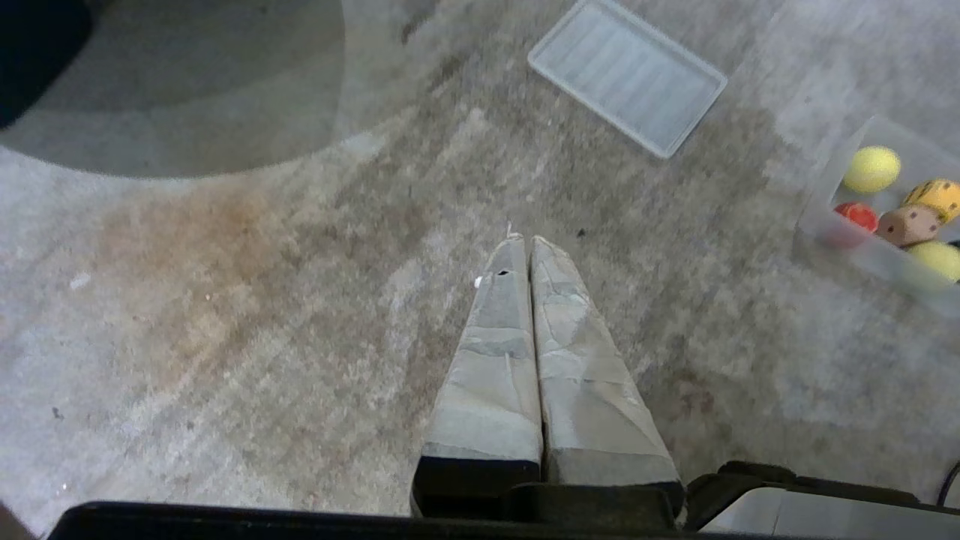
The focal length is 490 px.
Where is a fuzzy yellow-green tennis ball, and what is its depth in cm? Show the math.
Location: (871, 173)
Edge pixels: (862, 193), (884, 147)
Span in the image = sqrt((884 - 862)^2 + (193 - 147)^2) = 51 px
True span ≈ 6.9 cm
Distance from the camera = focal length * true span / span in the image = 490 * 6.9 / 51 = 66.3 cm
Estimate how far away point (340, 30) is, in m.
0.773
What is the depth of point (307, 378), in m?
0.638
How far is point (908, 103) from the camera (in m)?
0.778
